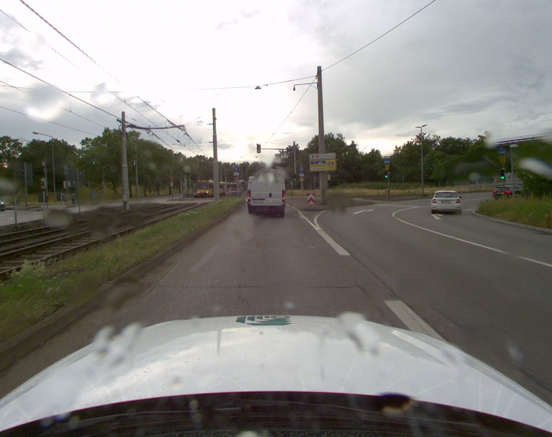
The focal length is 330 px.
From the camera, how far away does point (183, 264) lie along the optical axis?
6633mm

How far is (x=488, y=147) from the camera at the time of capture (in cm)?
6597

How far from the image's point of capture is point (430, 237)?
10237mm

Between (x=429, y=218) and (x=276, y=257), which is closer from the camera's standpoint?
(x=276, y=257)

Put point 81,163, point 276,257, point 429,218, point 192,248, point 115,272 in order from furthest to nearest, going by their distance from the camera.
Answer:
point 81,163, point 429,218, point 192,248, point 276,257, point 115,272

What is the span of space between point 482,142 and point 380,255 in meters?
72.2

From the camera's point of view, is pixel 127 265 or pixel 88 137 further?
pixel 88 137

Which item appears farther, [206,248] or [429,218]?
[429,218]

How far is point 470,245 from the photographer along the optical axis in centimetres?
886

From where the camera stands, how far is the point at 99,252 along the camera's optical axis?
6.86m

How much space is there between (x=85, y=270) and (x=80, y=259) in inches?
22.2

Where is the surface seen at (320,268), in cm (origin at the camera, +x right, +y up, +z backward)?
(81, -92, -640)

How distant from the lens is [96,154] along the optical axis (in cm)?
6814

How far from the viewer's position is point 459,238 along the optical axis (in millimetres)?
10022

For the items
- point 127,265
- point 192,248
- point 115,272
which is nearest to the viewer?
point 115,272

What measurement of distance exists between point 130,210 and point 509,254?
25.2 meters

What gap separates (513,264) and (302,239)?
4.90m

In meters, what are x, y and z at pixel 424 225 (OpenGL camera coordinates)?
(5.86, -0.23, -13.63)

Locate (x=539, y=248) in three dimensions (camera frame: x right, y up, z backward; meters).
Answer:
(6.42, -0.68, -8.57)

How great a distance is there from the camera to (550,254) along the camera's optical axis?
7.68m

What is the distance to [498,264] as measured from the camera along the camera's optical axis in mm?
6703

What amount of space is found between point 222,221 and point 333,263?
911 centimetres

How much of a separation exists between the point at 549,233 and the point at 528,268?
6732 mm
